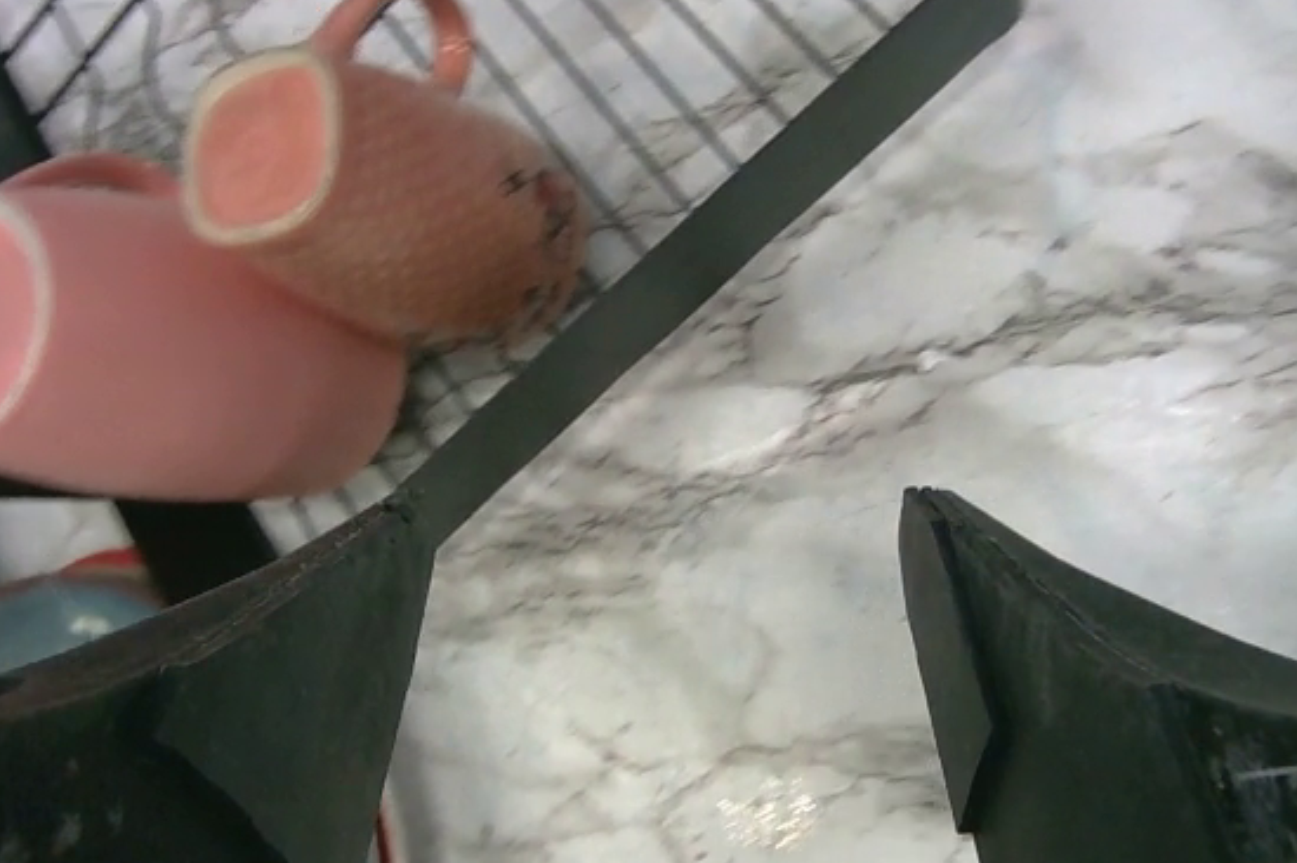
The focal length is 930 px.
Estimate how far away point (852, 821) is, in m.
0.253
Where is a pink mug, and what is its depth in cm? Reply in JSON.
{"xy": [406, 211], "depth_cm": 20.5}
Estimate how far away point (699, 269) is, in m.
0.248
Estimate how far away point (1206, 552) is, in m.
0.229
